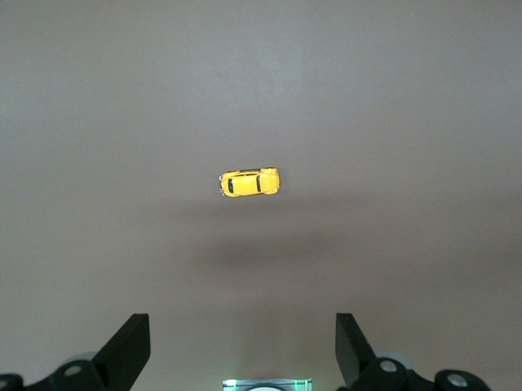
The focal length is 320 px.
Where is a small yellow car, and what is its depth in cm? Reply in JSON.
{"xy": [262, 181], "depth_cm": 56.4}
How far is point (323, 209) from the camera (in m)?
0.601
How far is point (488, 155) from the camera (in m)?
0.575
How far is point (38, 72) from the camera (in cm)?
55.0
